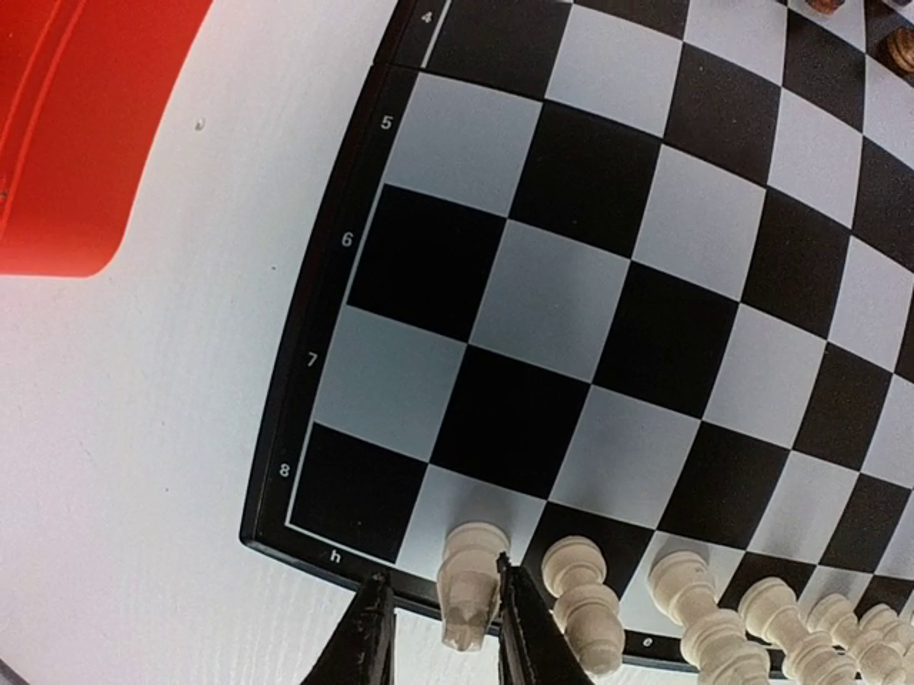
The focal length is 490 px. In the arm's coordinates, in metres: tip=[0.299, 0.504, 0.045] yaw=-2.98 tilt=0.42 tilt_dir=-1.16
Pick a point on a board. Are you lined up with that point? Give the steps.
Board: pixel (601, 307)
Going straight down, the gripper lands at: (443, 592)
Gap right in the picture ≈ 0.036 m
Gap up in the picture ≈ 0.058 m
Picture right, in the arm's axes = (cos(yaw), sin(yaw)) = (cos(-2.98), sin(-2.98)) = (-0.987, -0.161)
Picture up, in the arm's axes = (-sin(yaw), cos(yaw)) = (0.161, -0.987)
Move = gap right · picture right + gap up · picture up = 0.036 · (-0.987, -0.161) + 0.058 · (0.161, -0.987) = (-0.026, -0.063) m
Target = tip + move = (0.299, 0.504) + (-0.026, -0.063) = (0.273, 0.441) m
Distance to move = √((-0.026)² + (-0.063)²) = 0.068 m
Lined up (within 0.02 m)? 0.068 ≥ 0.02, so no
